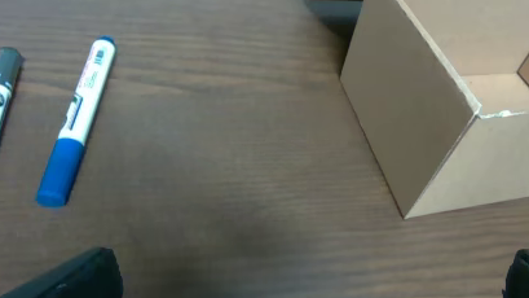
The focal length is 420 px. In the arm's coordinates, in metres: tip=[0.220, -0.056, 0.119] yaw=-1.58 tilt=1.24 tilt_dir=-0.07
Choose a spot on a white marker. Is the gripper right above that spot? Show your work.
White marker: pixel (69, 148)
Spot straight below the gripper: below the picture
Error right in the picture ≈ -0.119 m
Error up in the picture ≈ 0.115 m
Picture right, in the arm's axes = (cos(yaw), sin(yaw)) = (cos(-1.58), sin(-1.58)) = (-0.009, -1.000)
Picture up, in the arm's axes = (-sin(yaw), cos(yaw)) = (1.000, -0.009)
Move = error right × picture right + error up × picture up = -0.119 × (-0.009, -1.000) + 0.115 × (1.000, -0.009) = (0.116, 0.118) m
Target = tip + move = (0.220, -0.056) + (0.116, 0.118) = (0.336, 0.062) m
Distance to move = √(0.116² + 0.118²) = 0.165 m
Lined up (within 0.02 m)? 0.165 ≥ 0.02, so no
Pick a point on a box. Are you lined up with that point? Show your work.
Box: pixel (518, 91)
Spot straight below the gripper: below the picture
Error right in the picture ≈ 0.220 m
Error up in the picture ≈ 0.251 m
Picture right, in the arm's axes = (cos(yaw), sin(yaw)) = (cos(-1.58), sin(-1.58)) = (-0.009, -1.000)
Picture up, in the arm's axes = (-sin(yaw), cos(yaw)) = (1.000, -0.009)
Move = error right × picture right + error up × picture up = 0.220 × (-0.009, -1.000) + 0.251 × (1.000, -0.009) = (0.249, -0.222) m
Target = tip + move = (0.220, -0.056) + (0.249, -0.222) = (0.469, -0.278) m
Distance to move = √(0.249² + (-0.222)²) = 0.334 m
Lined up (within 0.02 m)? 0.334 ≥ 0.02, so no
